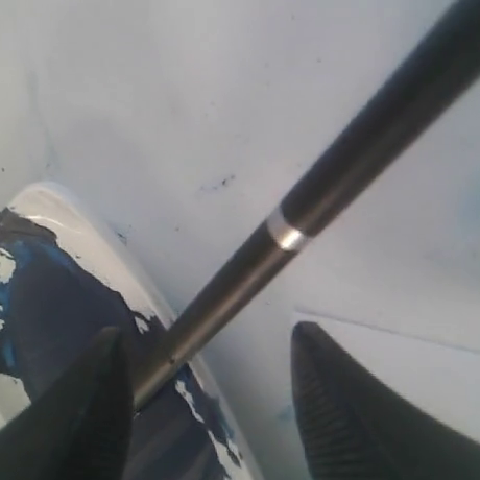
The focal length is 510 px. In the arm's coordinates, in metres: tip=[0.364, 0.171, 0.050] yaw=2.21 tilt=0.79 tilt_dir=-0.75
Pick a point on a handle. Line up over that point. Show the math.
Handle: pixel (336, 189)
Where the gripper would land: (319, 291)
Gap right in the picture ≈ 0.019 m
Gap up in the picture ≈ 0.048 m
Picture right, in the arm's axes = (cos(yaw), sin(yaw)) = (cos(2.21), sin(2.21)) = (-0.597, 0.803)
Picture up, in the arm's axes = (-sin(yaw), cos(yaw)) = (-0.803, -0.597)
Move = gap right × picture right + gap up × picture up = 0.019 × (-0.597, 0.803) + 0.048 × (-0.803, -0.597) = (-0.050, -0.013) m
Target = tip + move = (0.364, 0.171) + (-0.050, -0.013) = (0.314, 0.158) m
Distance to move = √((-0.050)² + (-0.013)²) = 0.052 m
Lined up to begin with (within 0.02 m)? 0.052 ≥ 0.02, so no
